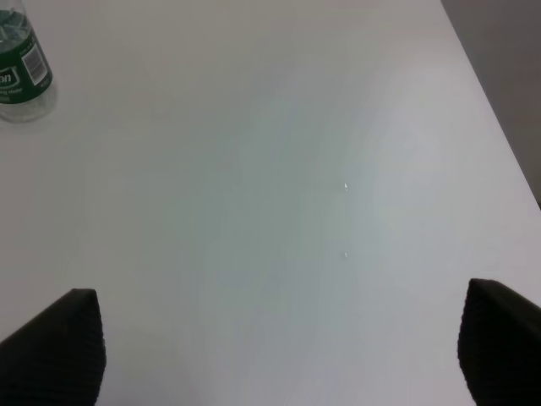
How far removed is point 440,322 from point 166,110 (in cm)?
29.9

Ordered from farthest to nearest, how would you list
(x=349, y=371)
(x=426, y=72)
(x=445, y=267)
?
(x=426, y=72)
(x=445, y=267)
(x=349, y=371)

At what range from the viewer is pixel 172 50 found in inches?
20.63

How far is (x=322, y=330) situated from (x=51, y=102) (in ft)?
1.033

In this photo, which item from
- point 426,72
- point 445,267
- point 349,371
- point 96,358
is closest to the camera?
point 96,358

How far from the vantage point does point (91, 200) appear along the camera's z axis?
41.6 centimetres

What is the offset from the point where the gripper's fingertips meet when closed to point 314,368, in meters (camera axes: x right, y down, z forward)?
(0.027, 0.079, 0.227)

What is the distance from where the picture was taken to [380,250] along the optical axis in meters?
0.400

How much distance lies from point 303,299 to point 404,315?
74 mm

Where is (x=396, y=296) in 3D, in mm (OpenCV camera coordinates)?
(95, 67, 379)

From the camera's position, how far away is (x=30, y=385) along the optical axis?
0.085m

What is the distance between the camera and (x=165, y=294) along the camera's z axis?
37.2cm

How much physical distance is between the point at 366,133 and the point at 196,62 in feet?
0.610

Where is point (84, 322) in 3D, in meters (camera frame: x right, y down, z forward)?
(-0.038, 0.024, 0.107)

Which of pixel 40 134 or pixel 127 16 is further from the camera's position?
pixel 127 16

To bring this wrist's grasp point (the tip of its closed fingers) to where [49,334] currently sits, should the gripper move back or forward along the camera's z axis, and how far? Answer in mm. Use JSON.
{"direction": "back", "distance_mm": 26}

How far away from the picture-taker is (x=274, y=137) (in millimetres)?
461

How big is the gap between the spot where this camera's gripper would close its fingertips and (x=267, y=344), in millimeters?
243

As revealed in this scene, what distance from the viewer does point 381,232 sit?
409mm

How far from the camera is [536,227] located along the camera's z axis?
0.419 meters

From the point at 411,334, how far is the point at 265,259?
0.389ft

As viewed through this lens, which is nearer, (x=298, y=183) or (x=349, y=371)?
(x=349, y=371)

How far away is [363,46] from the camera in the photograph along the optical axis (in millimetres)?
538

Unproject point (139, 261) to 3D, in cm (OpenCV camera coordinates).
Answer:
(-9.8, 4.2, 38.6)

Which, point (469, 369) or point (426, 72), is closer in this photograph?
point (469, 369)

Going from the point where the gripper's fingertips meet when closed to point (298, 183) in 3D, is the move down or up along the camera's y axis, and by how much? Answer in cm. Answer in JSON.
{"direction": "up", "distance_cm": 5.0}

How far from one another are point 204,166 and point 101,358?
1.076ft
